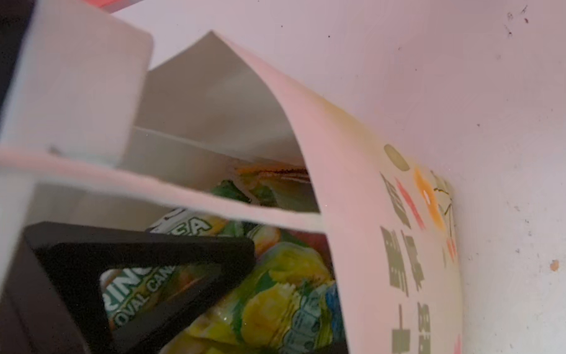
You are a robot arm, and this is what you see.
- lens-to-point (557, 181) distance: 28.6 cm
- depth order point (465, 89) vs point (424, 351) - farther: point (465, 89)
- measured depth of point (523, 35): 32.5 cm
